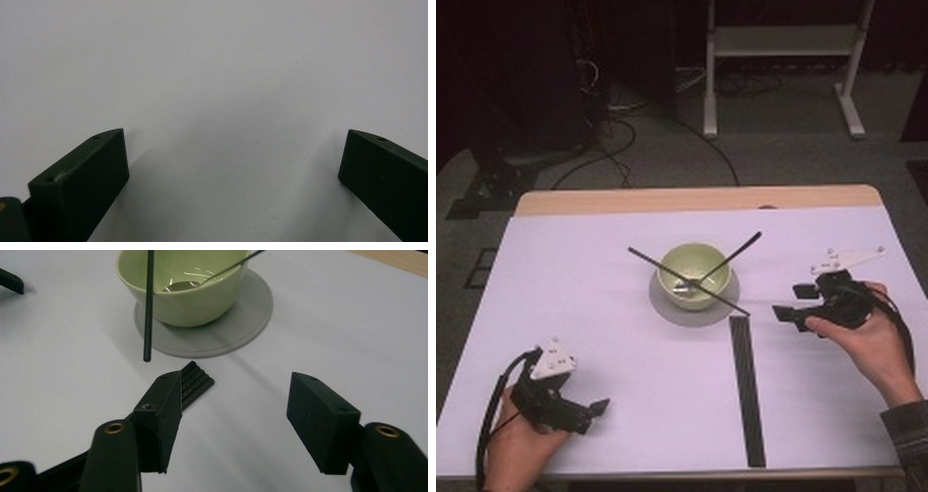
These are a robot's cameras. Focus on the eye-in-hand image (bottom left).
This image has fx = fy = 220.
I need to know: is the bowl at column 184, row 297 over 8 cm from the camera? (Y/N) Y
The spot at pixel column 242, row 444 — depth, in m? 0.172 m
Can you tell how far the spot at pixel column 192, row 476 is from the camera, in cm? 16.2 cm
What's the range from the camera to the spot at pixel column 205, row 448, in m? 0.172 m
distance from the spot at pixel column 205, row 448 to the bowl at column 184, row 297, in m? 0.119 m
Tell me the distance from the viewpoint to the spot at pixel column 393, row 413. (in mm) 175 mm
